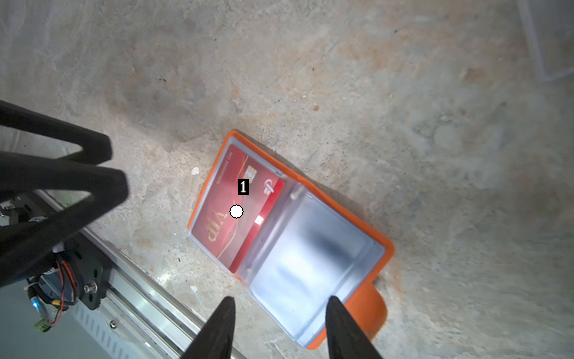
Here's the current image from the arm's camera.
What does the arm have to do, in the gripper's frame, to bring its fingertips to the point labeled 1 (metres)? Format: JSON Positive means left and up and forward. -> {"left_m": 0.031, "up_m": 0.003, "forward_m": 0.077}
